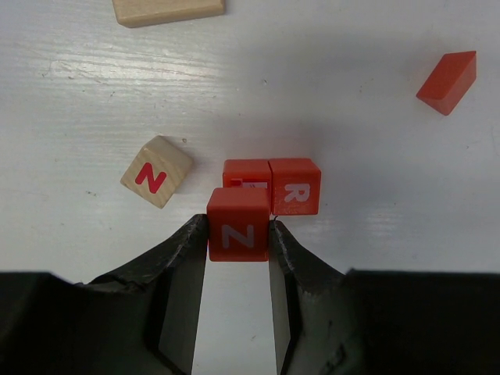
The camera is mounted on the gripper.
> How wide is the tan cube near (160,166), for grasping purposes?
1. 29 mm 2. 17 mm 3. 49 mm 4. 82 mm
1
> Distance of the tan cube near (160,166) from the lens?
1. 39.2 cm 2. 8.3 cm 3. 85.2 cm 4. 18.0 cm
4
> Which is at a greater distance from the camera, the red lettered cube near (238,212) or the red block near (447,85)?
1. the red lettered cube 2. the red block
2
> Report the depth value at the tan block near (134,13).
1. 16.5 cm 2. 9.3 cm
1
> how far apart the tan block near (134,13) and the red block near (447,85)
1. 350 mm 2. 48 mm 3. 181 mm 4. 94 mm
3
